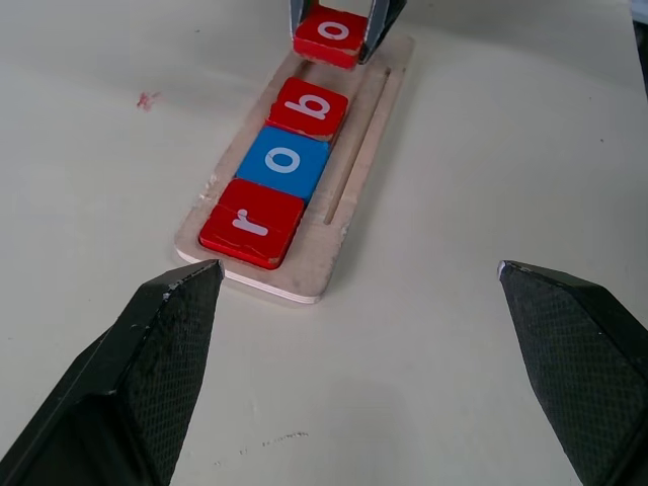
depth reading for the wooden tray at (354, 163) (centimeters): 17
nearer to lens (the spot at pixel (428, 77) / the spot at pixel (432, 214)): spot at pixel (432, 214)
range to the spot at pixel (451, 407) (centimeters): 13
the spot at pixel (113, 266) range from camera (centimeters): 14
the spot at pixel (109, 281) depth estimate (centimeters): 14
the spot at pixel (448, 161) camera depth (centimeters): 19
